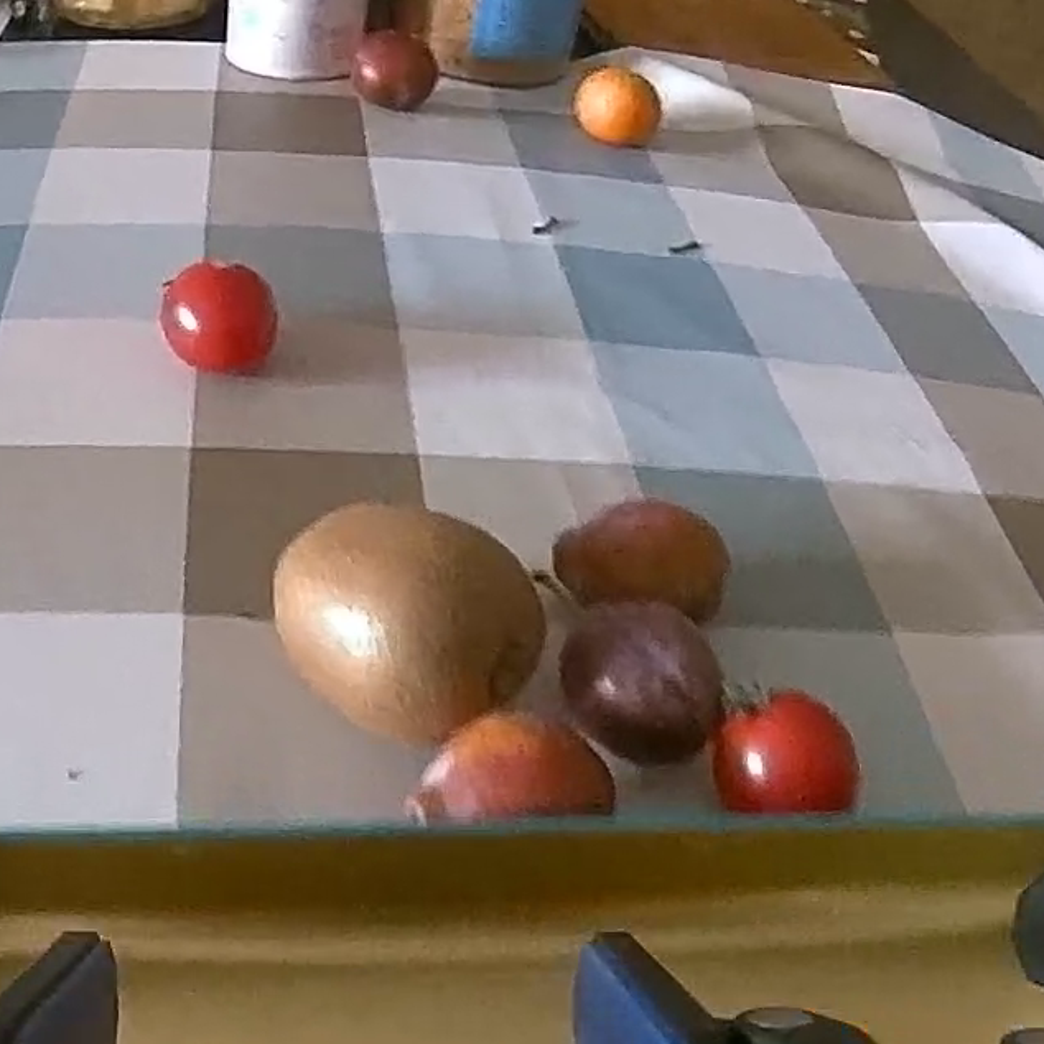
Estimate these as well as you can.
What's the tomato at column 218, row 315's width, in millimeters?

Roughly 35 mm.

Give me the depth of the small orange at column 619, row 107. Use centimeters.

Roughly 49.7 cm.

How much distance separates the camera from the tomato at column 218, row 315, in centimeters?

Depth: 34.8 cm.

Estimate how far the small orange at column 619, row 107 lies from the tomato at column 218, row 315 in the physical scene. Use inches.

Close to 10.3 in.

